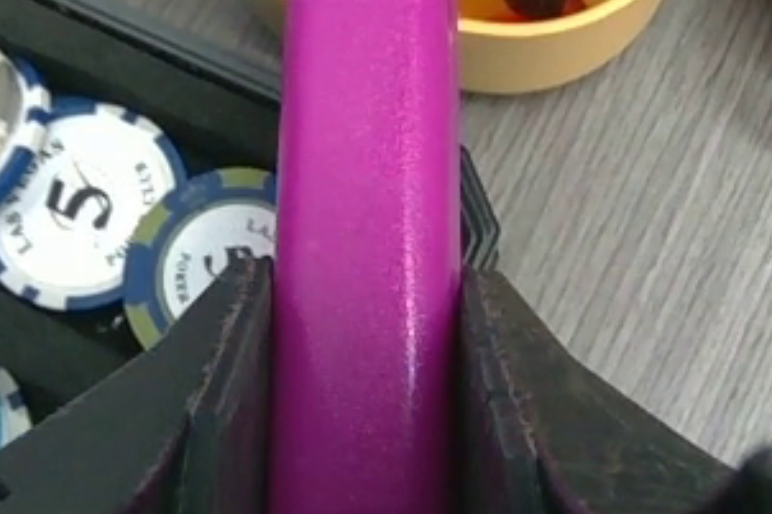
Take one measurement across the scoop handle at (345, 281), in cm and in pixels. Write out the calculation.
Physical span ≈ 2.1 cm
Opposite edges: (276, 280), (458, 284)
Span in the image = √((458 − 276)² + (284 − 280)²) = 182 px
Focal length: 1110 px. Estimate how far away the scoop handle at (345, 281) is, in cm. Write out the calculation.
Distance = focal length × physical span ÷ span in the image = 1110 × 2.1 ÷ 182 = 12.8 cm
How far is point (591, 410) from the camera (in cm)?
9.4
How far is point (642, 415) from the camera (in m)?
0.093
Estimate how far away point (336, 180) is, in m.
0.133
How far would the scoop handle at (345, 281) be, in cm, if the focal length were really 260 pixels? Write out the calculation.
Distance = focal length × physical span ÷ span in the image = 260 × 2.1 ÷ 182 = 3.0 cm
